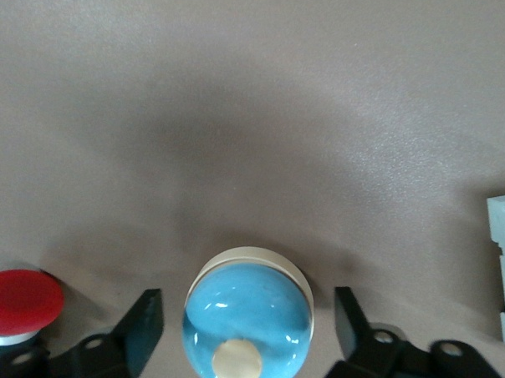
Should an alarm that triggers when the red push button seen at 25,304 is left of the gripper in the camera view stay silent?

No

Sweeping your eyes right to left across the picture, which one do you see second, the blue bell seen at 248,320 or the red push button seen at 25,304?

The red push button

